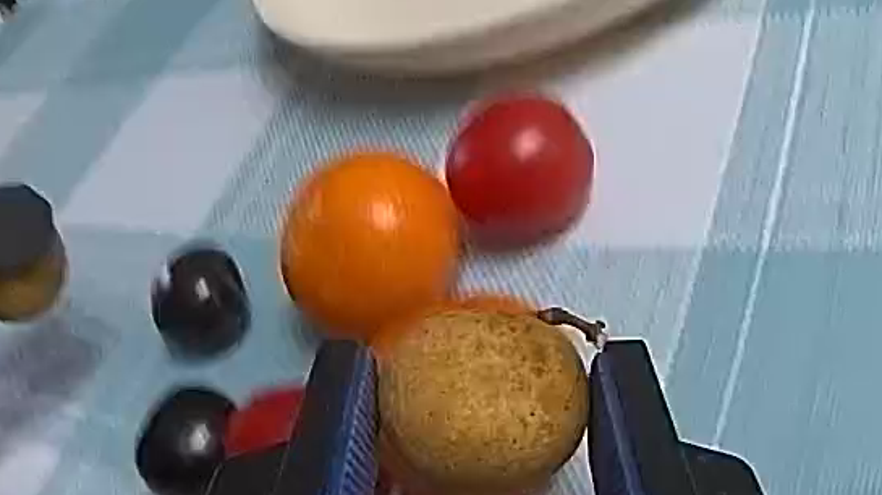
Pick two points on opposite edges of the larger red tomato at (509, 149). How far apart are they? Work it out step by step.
Real size ≈ 3.1 cm
Edges: (486, 102), (552, 234)
Apparent size = √((552 − 486)² + (234 − 102)²) = 148 px
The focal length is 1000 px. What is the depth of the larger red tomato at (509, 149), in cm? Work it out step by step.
Depth = focal length × real size ÷ apparent size = 1000 × 3.1 ÷ 148 = 20.9 cm
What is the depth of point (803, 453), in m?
0.156
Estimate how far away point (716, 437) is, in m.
0.165
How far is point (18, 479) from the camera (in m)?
0.231
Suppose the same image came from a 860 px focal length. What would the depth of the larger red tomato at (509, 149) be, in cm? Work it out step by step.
Depth = focal length × real size ÷ apparent size = 860 × 3.1 ÷ 148 = 18.0 cm
